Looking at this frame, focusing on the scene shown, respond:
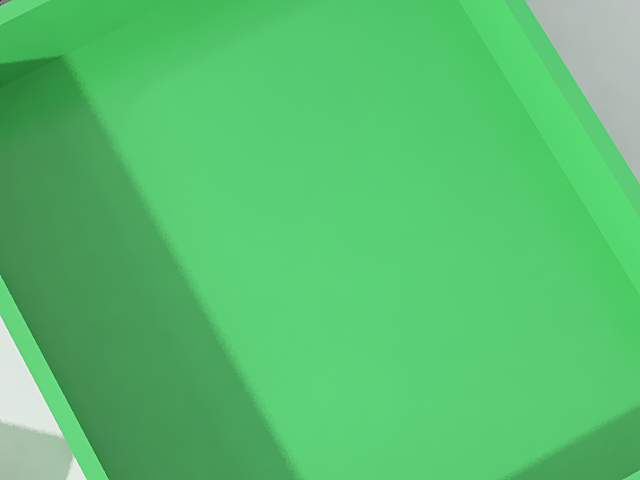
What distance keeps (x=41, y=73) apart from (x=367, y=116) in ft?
0.375

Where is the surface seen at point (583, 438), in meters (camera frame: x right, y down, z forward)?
(0.087, 0.066, 0.712)

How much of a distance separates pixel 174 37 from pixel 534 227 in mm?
142

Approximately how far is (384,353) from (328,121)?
8.5cm

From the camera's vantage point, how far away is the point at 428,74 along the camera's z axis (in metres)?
0.749

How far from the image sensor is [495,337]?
2.369ft

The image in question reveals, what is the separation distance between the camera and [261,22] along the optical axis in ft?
2.474

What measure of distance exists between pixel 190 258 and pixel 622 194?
5.83 inches

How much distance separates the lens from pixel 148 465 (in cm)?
70.9

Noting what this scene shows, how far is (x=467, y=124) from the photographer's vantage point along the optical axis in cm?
74.4

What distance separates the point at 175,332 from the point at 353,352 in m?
0.060

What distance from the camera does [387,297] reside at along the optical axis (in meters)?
0.726

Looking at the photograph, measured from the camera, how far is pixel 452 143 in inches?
29.20

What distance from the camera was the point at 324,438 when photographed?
712 mm

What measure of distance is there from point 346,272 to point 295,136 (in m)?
0.052

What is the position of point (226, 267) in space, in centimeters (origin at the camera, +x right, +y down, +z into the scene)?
(-3.2, 0.9, 72.9)

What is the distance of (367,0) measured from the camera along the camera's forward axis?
0.757m

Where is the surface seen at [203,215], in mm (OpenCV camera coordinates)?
(-40, -8, 734)
